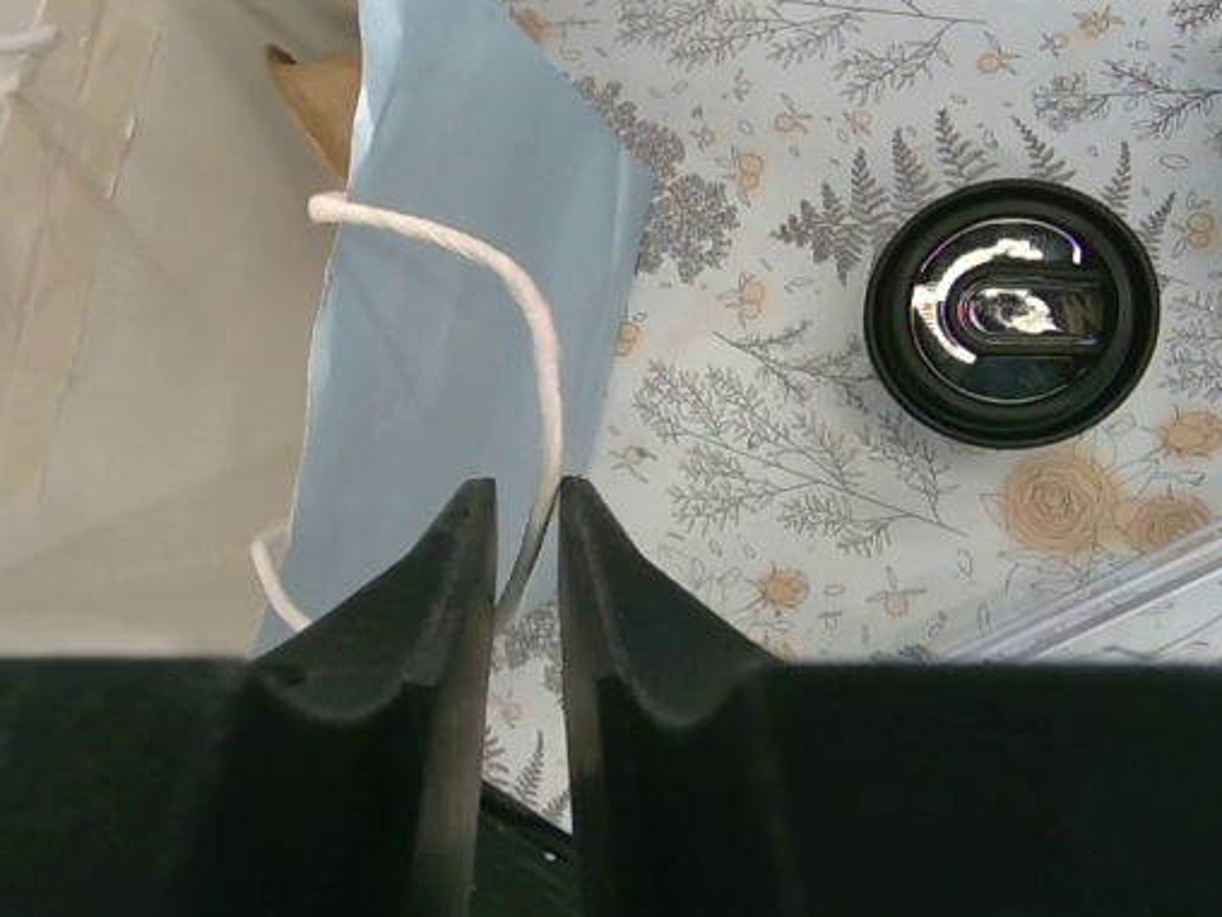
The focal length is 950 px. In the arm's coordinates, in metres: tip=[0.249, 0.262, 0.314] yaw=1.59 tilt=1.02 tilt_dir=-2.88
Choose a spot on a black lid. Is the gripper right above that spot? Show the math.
Black lid: at (1013, 311)
Spot straight below the gripper: (779, 486)
Offset right in the picture ≈ 0.089 m
Offset up in the picture ≈ 0.056 m
Picture right, in the arm's axes = (cos(yaw), sin(yaw)) = (cos(1.59), sin(1.59)) = (-0.019, 1.000)
Picture up, in the arm's axes = (-sin(yaw), cos(yaw)) = (-1.000, -0.019)
Move = offset right × picture right + offset up × picture up = 0.089 × (-0.019, 1.000) + 0.056 × (-1.000, -0.019) = (-0.058, 0.088) m
New position = tip + move = (0.249, 0.262) + (-0.058, 0.088) = (0.191, 0.350) m
Length of the move = √((-0.058)² + 0.088²) = 0.105 m
Lined up (within 0.02 m)? 0.105 ≥ 0.02, so no
